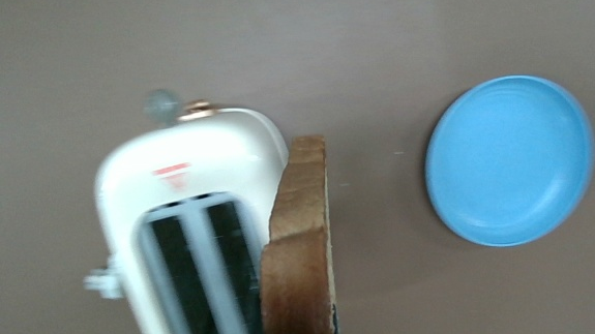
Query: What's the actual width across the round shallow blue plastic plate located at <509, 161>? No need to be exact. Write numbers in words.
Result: Two hundred millimetres.
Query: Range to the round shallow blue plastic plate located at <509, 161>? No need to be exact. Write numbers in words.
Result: Four hundred seventy-four millimetres.
